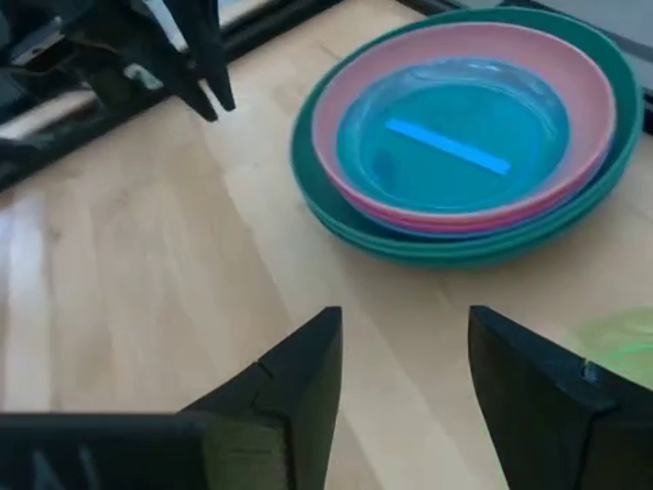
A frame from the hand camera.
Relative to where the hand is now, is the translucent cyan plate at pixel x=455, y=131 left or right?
right
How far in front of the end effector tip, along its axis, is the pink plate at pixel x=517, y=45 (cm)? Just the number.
26.3
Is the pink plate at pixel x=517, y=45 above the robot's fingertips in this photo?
yes
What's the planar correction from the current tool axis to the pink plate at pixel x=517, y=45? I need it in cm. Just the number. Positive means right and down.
[+10.4, -8.2]
